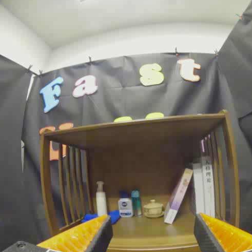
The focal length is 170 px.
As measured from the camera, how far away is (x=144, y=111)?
3.770 feet

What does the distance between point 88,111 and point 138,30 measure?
1.265 metres

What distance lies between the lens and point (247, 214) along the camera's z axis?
2.239 feet

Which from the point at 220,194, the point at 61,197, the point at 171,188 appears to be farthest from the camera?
the point at 171,188

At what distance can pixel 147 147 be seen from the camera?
2.386 feet

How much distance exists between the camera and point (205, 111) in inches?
41.28

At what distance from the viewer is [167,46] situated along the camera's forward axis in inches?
54.53

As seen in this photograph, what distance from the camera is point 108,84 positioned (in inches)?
50.34

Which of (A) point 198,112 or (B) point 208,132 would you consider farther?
(A) point 198,112

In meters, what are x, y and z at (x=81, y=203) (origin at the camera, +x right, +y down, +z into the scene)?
(-0.203, 0.362, 0.612)

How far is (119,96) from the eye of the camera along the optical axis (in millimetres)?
1225

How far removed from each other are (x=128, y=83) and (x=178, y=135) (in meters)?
0.810

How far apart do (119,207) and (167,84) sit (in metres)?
1.002

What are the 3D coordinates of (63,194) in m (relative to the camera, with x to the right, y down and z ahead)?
(-0.234, 0.262, 0.509)

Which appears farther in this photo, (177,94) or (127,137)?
(177,94)

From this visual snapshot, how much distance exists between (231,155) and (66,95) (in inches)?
51.46

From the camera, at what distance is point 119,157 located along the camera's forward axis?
737mm
